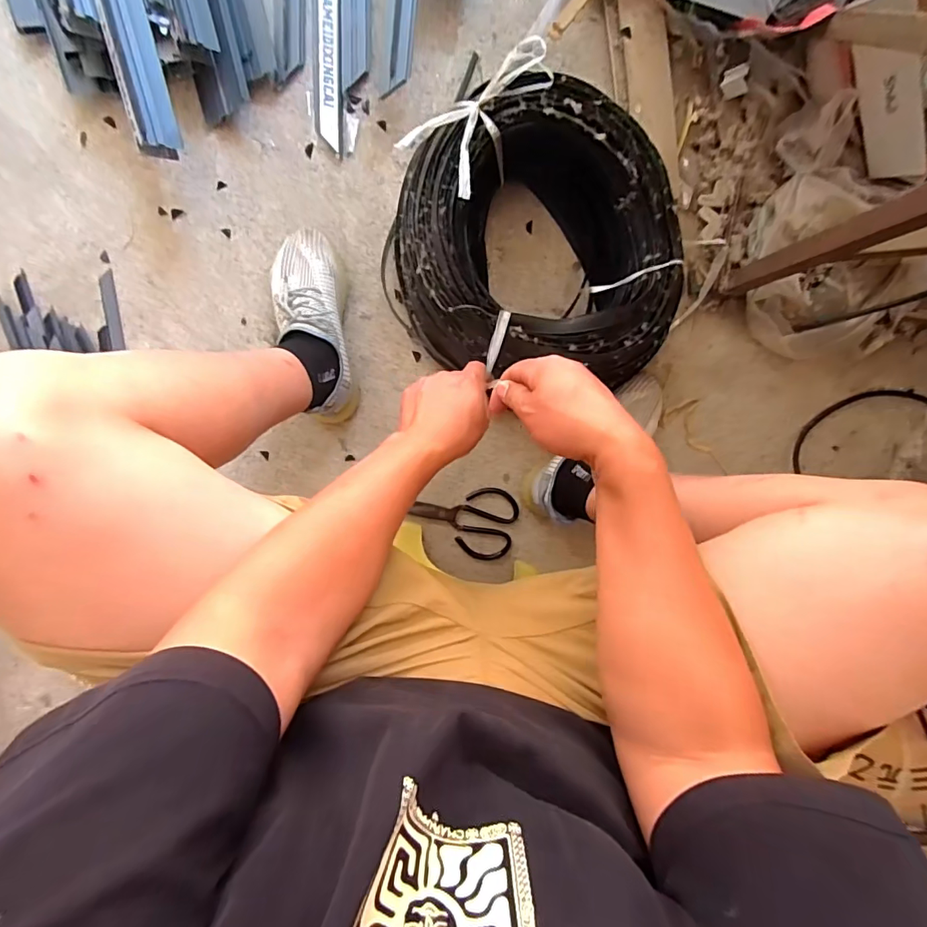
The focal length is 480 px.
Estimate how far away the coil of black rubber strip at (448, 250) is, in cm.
68.4
